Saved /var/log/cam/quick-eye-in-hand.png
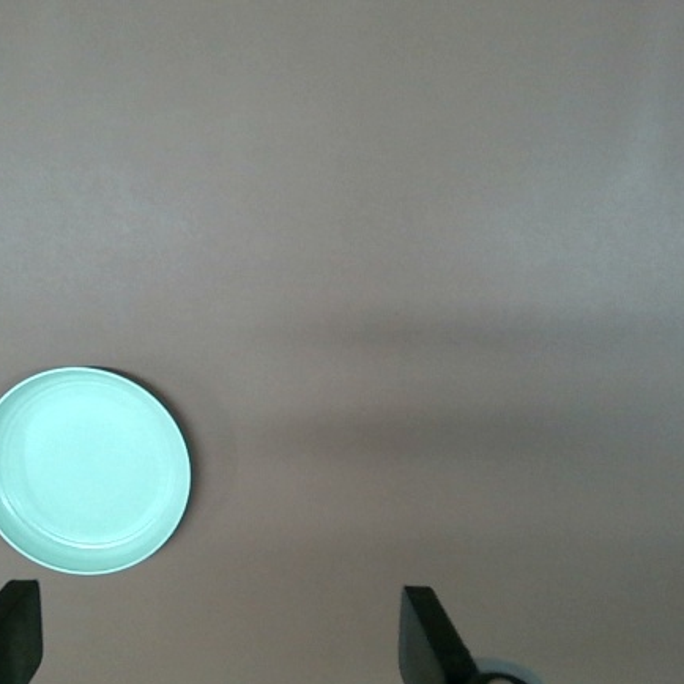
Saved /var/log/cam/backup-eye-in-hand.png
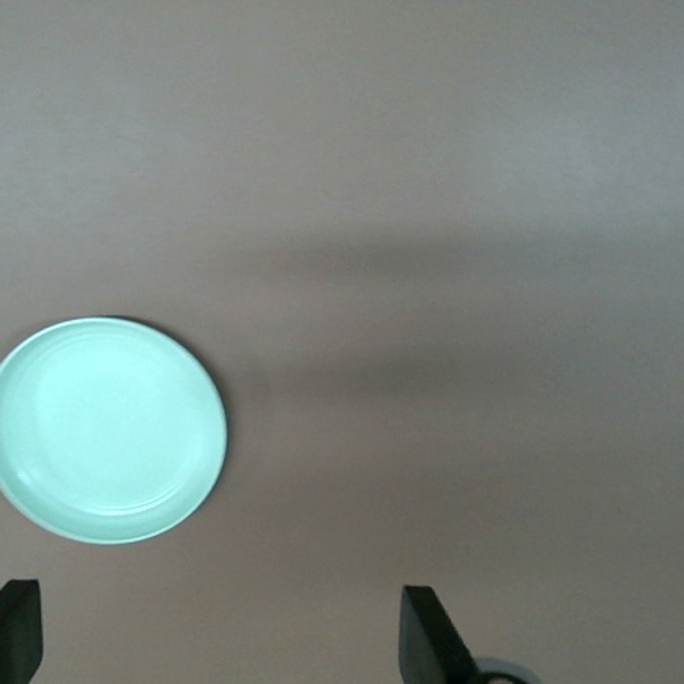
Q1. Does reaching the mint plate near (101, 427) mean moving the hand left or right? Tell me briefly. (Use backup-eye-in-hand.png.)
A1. Hmm, left.

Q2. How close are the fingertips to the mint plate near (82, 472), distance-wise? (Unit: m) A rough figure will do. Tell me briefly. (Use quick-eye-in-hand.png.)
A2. It's 0.45 m.

